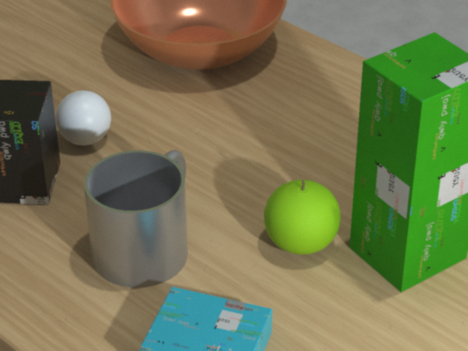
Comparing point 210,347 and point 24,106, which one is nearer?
point 210,347

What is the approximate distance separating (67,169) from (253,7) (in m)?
0.311

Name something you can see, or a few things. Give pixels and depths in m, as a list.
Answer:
- ball (83, 118): 1.137 m
- box (412, 161): 0.928 m

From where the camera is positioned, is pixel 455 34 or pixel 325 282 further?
pixel 455 34

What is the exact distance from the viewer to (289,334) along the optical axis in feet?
3.193

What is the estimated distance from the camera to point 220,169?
1.143m

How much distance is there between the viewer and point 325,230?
1.016m

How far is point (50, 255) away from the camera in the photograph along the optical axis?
1049 mm

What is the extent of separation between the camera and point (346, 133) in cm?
118.6

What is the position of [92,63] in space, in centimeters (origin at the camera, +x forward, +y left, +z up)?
(128.6, 15.0, 11.8)

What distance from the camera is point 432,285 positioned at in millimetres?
1017

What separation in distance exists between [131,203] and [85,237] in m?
0.050

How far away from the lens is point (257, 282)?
1021mm

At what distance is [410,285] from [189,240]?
0.197 meters

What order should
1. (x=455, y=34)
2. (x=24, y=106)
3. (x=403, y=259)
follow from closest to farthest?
(x=403, y=259)
(x=24, y=106)
(x=455, y=34)

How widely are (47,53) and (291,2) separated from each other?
1.877 m

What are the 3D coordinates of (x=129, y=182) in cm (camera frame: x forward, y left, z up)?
(104.8, 9.0, -0.6)

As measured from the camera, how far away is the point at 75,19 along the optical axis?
135.8 cm
